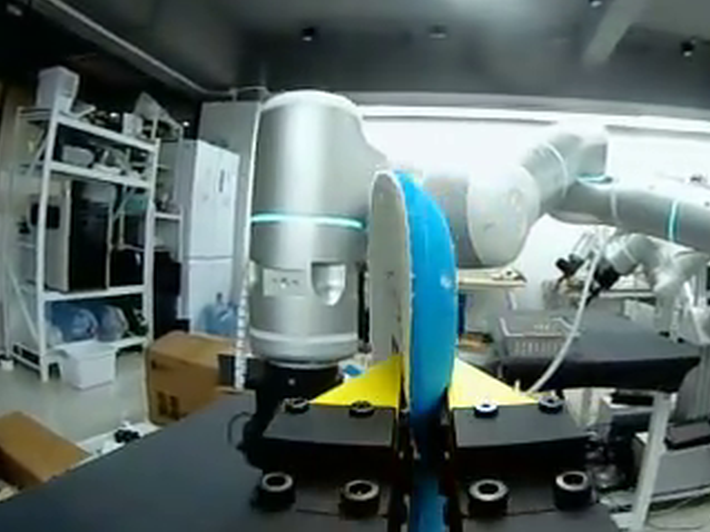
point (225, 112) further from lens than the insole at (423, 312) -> Yes.
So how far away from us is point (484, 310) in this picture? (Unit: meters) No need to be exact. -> 4.79
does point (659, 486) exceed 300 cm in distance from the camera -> No.
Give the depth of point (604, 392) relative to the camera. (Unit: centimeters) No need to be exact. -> 230
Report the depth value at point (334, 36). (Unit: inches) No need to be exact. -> 191
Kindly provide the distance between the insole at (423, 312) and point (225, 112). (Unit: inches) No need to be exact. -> 217
